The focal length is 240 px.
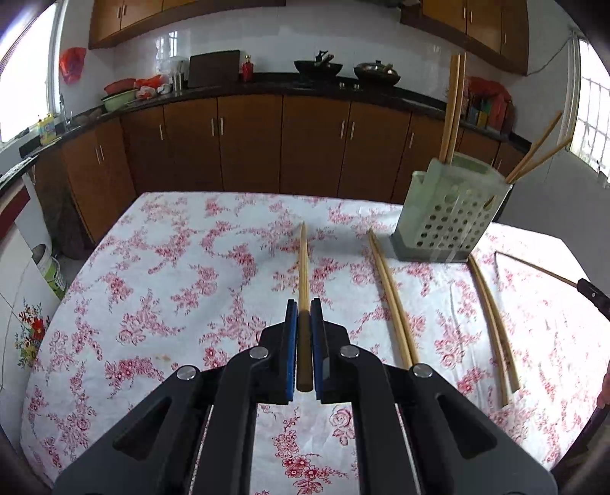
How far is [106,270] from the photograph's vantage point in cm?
22.5

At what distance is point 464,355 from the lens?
0.613ft

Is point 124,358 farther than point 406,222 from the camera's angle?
No

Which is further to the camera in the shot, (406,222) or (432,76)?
(432,76)

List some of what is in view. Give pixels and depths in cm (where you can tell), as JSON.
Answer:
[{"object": "dark counter", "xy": [267, 88], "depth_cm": 104.8}, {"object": "floral tablecloth", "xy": [190, 267], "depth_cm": 25.3}, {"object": "chopstick", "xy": [304, 262]}]

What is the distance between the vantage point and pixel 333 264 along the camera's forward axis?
10.89 inches

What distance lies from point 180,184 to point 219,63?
97.1cm

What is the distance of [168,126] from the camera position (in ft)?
3.737

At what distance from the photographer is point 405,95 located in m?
1.468

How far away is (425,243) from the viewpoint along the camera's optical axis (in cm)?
27.4

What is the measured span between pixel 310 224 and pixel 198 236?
0.516ft

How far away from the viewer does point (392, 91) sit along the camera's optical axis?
4.791 ft

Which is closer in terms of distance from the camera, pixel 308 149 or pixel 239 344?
pixel 239 344

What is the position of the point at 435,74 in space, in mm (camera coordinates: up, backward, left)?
(1422, -1306, -1079)

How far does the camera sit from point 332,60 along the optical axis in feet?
4.350

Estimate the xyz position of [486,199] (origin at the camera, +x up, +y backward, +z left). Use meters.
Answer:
(0.059, -0.220, -0.223)

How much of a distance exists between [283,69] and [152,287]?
1786 mm

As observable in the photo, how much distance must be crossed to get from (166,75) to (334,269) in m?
2.051
